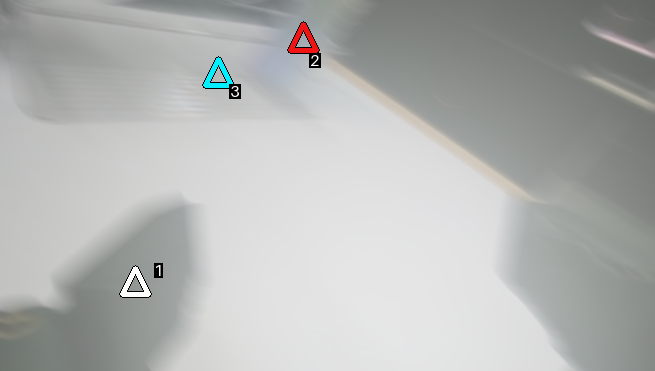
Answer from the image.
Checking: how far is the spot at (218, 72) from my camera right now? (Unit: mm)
approx. 400 millimeters
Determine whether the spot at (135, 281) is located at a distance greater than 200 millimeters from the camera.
no
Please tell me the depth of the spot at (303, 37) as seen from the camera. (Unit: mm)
approx. 387 millimeters
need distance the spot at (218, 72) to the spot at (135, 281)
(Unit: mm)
approx. 373 millimeters
